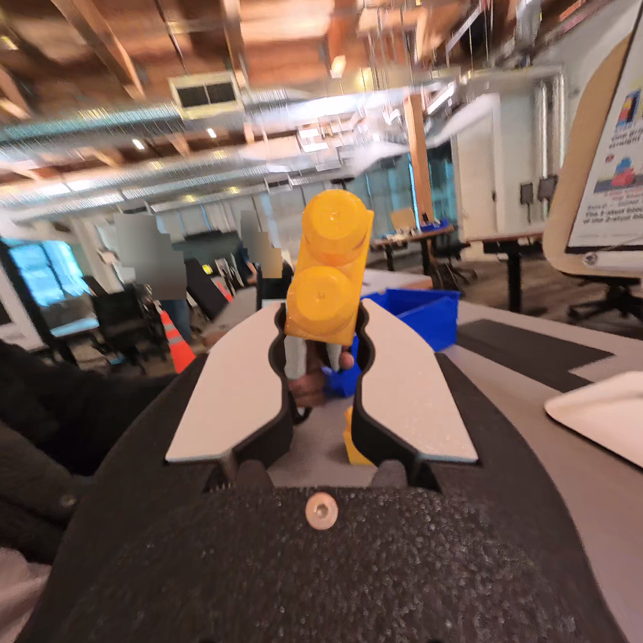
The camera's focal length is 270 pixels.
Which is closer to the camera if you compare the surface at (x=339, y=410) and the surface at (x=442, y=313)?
surface at (x=339, y=410)
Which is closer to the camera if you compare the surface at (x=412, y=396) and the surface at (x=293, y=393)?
surface at (x=412, y=396)
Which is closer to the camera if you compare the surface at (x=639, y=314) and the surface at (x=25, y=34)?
surface at (x=639, y=314)
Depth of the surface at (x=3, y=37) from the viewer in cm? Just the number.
239.9
